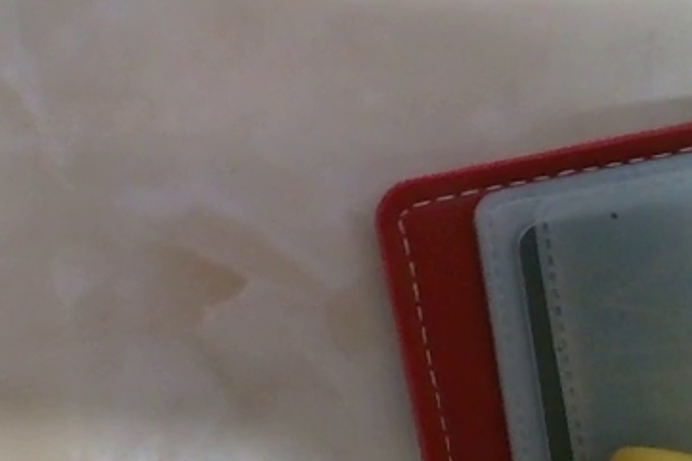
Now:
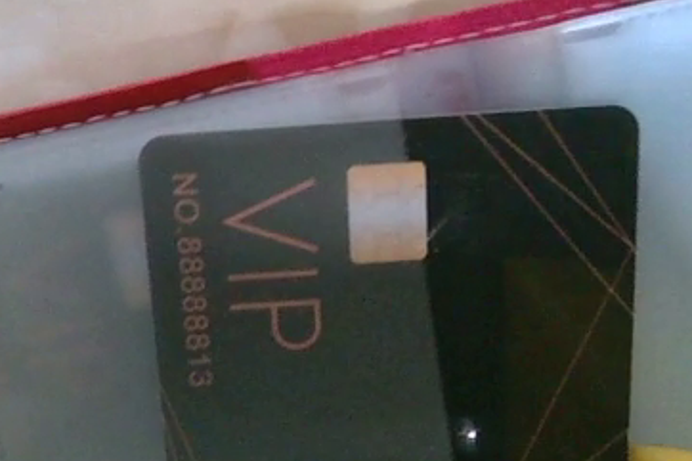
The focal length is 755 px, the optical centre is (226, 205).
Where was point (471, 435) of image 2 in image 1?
out of view
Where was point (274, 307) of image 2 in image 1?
out of view
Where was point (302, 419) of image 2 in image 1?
out of view
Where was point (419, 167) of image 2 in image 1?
out of view
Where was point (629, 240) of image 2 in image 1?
out of view
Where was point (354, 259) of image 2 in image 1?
out of view
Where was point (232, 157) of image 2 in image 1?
out of view
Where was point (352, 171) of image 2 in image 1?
out of view
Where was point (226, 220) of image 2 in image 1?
out of view
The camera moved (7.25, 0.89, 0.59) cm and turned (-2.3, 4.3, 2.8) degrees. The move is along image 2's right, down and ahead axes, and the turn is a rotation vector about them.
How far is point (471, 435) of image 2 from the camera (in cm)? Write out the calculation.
Match in image 1: out of view, so can't triangulate
Depth ≈ 8.9 cm
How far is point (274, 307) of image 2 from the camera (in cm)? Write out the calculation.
Match in image 1: out of view, so can't triangulate
Depth ≈ 8.7 cm
